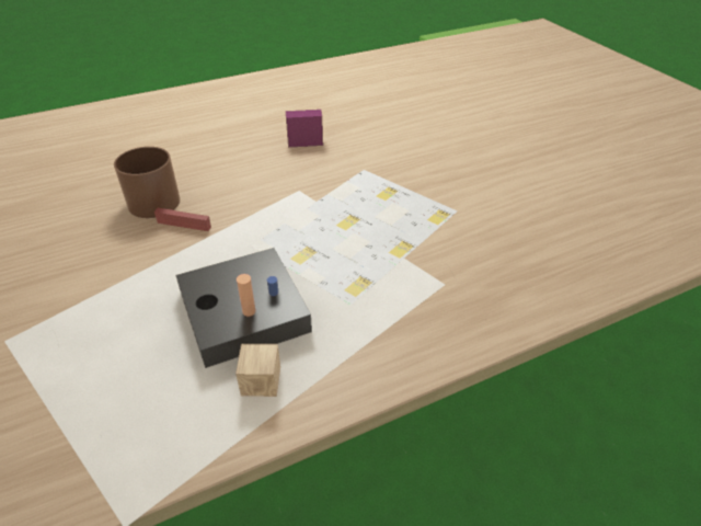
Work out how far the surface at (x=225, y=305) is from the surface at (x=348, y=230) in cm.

27.1

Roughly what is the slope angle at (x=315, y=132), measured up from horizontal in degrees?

90

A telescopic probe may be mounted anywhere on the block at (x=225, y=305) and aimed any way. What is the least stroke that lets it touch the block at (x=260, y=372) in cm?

1.9

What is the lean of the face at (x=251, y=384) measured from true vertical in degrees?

0

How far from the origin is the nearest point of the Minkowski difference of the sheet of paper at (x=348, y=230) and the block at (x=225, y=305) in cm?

0.6

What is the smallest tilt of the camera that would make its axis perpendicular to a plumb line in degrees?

42

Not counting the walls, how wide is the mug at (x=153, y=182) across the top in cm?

8.6

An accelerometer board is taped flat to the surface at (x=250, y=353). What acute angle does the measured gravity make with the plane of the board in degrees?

90

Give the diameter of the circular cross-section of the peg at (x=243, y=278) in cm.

1.8

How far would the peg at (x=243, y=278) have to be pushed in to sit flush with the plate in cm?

6.0

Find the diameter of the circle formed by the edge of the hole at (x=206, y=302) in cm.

3.1

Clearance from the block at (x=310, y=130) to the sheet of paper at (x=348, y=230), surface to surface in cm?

12.3

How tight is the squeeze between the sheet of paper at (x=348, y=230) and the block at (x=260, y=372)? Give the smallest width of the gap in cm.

14.4

